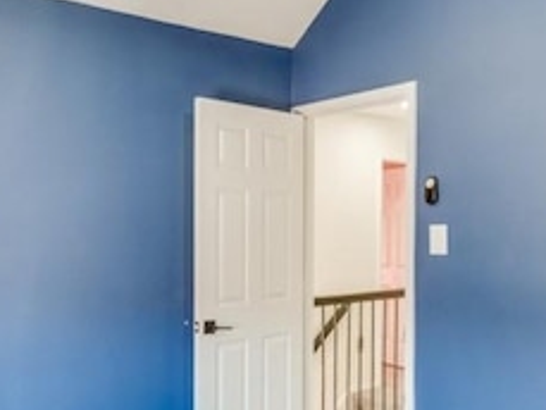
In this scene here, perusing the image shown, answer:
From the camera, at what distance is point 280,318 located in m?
3.72

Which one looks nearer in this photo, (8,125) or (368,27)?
(8,125)

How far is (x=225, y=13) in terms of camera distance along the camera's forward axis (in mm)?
3599

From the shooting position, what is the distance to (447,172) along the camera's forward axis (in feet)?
10.3

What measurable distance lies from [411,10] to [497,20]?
1.58ft

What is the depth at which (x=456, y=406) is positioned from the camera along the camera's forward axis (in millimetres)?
3033

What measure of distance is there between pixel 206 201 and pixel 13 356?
118 cm

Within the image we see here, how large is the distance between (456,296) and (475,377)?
0.37 meters

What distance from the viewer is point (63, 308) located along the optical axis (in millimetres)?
3049

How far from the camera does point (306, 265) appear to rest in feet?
12.7

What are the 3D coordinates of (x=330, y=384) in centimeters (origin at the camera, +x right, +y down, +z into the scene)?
(43, 143, 516)

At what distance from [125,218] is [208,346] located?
77cm

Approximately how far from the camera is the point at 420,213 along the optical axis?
324cm

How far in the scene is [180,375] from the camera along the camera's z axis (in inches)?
135

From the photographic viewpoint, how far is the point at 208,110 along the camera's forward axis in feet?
11.2

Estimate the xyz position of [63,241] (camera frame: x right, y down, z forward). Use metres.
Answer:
(-0.98, 0.18, 3.08)

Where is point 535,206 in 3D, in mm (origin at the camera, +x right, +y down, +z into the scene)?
(1056, 22, 2808)

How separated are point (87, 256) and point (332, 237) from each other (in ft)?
8.85

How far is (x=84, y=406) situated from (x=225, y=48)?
6.61 feet
